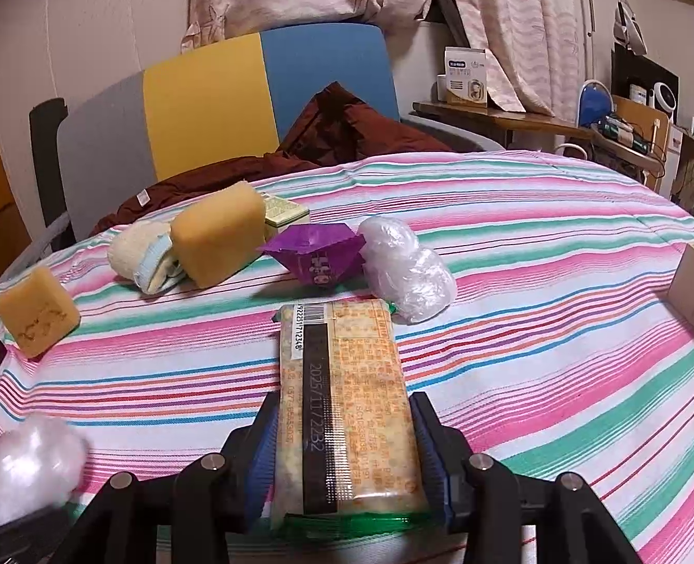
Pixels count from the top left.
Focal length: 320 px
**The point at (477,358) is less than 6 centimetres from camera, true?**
no

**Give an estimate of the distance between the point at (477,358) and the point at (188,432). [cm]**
13.6 centimetres

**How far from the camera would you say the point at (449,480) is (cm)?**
6.5 centimetres

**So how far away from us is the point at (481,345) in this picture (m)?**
0.143 metres

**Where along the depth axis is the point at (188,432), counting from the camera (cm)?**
11.5 centimetres

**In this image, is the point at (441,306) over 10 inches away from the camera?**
no

